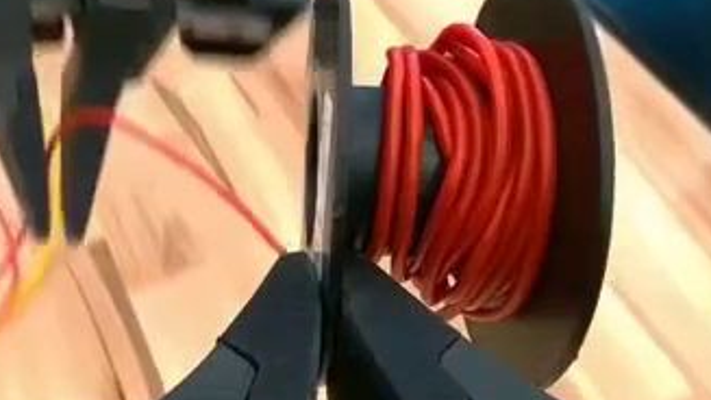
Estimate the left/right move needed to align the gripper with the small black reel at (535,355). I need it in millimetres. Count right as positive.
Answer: 30
